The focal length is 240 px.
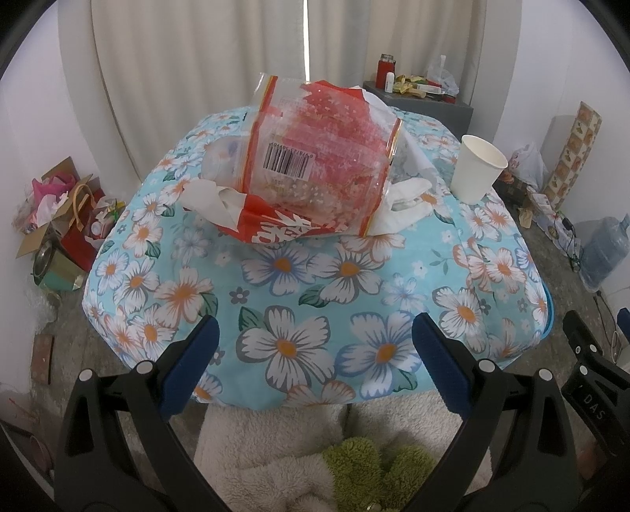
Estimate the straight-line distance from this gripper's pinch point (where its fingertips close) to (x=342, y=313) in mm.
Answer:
66

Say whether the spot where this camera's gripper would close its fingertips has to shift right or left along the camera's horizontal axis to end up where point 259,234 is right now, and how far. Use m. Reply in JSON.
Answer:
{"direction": "left", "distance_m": 0.044}

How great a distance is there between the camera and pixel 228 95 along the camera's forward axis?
0.976 meters

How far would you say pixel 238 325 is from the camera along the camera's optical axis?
0.182 meters

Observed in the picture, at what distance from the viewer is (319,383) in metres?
0.156

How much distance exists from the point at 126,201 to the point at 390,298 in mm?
1298

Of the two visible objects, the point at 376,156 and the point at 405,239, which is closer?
the point at 376,156

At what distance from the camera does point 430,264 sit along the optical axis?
0.223m

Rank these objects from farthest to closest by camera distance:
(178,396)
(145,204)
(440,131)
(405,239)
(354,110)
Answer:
(440,131) → (145,204) → (405,239) → (354,110) → (178,396)

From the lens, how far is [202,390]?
0.153 m

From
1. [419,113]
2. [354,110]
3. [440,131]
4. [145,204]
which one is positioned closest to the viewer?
[354,110]

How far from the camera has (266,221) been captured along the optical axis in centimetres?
17.9

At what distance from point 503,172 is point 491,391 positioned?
150.5cm

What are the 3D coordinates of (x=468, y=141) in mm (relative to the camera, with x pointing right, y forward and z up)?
(211, 261, 151)

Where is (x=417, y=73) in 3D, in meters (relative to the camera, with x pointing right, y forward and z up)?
(0.584, 1.025, 1.024)

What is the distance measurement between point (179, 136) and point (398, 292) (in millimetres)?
1375

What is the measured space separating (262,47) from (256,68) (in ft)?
0.394

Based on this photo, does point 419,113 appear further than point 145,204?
Yes

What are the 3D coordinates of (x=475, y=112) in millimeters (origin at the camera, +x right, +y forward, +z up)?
(938, 1023, 813)

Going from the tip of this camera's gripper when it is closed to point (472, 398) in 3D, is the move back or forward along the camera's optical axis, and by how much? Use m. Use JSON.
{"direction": "back", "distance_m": 0.077}

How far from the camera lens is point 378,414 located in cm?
19.7

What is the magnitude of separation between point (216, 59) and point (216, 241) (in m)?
1.127

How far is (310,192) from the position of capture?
0.691 feet

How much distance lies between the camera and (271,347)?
171mm

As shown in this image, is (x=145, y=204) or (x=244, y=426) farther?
(x=145, y=204)

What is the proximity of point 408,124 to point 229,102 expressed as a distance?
38.63 inches

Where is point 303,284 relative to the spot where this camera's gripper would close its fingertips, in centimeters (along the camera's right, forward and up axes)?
(-1.1, 7.9, 0.5)
